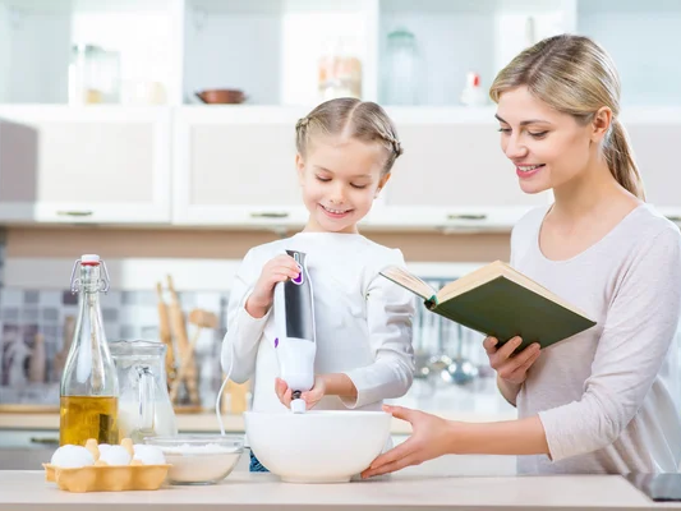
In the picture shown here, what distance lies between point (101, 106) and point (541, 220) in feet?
7.46

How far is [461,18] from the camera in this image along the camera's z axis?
4.06m

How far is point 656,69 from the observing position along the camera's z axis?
4044 mm

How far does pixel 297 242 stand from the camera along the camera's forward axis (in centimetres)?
195

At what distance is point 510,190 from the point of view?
12.1 feet

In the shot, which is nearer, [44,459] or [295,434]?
[295,434]

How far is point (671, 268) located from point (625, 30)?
265 centimetres

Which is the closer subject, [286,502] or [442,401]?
[286,502]

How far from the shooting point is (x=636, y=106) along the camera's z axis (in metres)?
3.80

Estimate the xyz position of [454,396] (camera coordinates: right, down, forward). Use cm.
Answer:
(41, 51, 390)

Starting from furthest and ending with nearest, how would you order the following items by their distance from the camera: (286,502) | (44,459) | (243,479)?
(44,459)
(243,479)
(286,502)

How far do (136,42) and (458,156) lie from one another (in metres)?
1.35

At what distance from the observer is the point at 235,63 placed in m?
4.08

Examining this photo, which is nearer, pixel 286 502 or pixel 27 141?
pixel 286 502

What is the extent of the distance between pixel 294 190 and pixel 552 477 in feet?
7.45

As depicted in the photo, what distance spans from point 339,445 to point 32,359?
2.84 meters

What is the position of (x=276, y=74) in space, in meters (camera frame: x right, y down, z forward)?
(-0.24, -0.69, 4.08)

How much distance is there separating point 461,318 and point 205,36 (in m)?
2.73

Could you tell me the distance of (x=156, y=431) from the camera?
1.55 metres

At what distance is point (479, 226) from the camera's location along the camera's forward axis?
12.2 ft

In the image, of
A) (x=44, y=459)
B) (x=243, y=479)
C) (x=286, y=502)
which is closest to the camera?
(x=286, y=502)

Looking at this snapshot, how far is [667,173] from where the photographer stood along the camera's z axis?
144 inches

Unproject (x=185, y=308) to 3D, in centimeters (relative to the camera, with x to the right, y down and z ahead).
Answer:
(-59, 20, 405)
